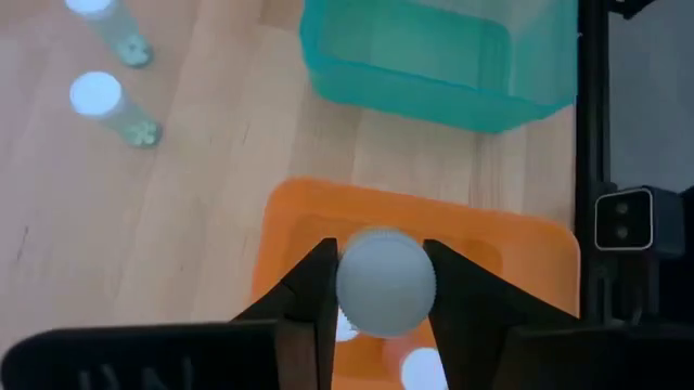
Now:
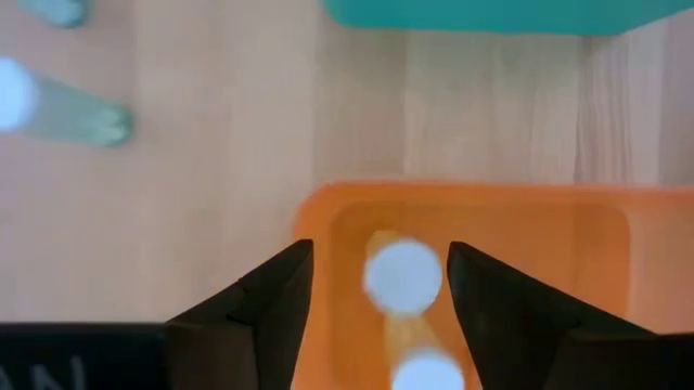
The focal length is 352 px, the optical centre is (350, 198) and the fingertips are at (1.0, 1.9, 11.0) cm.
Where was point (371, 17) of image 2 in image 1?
[339, 95]
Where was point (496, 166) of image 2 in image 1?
[417, 194]
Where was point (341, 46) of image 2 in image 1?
[317, 110]
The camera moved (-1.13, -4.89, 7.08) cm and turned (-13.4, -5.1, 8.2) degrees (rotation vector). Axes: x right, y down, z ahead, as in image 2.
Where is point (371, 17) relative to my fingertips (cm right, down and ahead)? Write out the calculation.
In image 1: (339, 95)
Lens distortion: small
With the camera's turn undone = (339, 95) rotated by (13.4, 5.1, -8.2) degrees = (348, -2)
Shift in x = 348 - 371 = -23 px
Pixels from centre = 348 - 350 = -2 px
Depth = (focal length · move right - pixels from centre · move ahead) / shift = (352 · (-1.13) - (-2) · 7.08) / (-23) = (-397.76 - (-14.16)) / (-23) = -383.6 / (-23) = 16.7 cm
Right of the camera = (x - centre x) · depth / focal length = (371 - 350) · 16.7 / 352 = 1.0 cm
Down from the camera = (y - centre y) · depth / focal length = (17 - 198) · 16.7 / 352 = -8.6 cm
From the fingertips = (right, down, depth) - fingertips = (1.0, -8.6, 16.7) - (1.0, 1.9, 11.0) = (0.0, -10.5, 5.7) cm
Between the fingers? no
